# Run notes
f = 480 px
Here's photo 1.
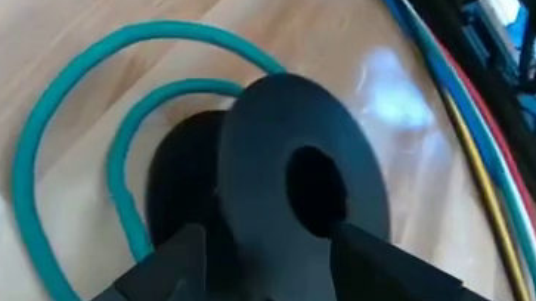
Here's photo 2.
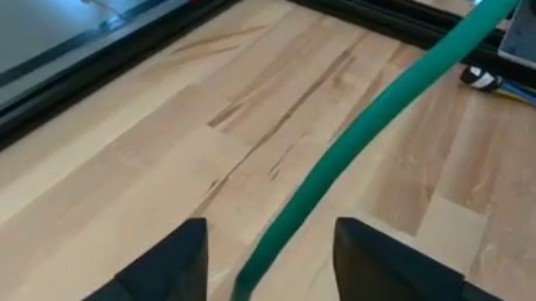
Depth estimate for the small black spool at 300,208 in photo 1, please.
5.2 inches.

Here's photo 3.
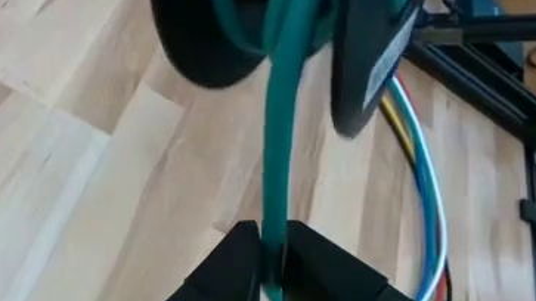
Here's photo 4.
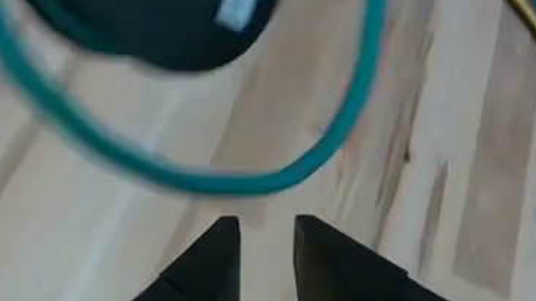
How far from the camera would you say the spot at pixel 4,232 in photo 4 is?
10.8 inches.

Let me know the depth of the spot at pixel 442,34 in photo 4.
16.8 inches.

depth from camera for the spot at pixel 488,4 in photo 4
17.8 inches.

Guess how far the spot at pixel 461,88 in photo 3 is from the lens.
23.3 inches.

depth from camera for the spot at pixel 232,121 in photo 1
4.7 inches.

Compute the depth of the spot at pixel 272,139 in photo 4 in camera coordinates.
13.6 inches.

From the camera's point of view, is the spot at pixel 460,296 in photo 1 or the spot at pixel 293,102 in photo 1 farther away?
The spot at pixel 293,102 in photo 1.

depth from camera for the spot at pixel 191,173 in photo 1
4.9 inches.

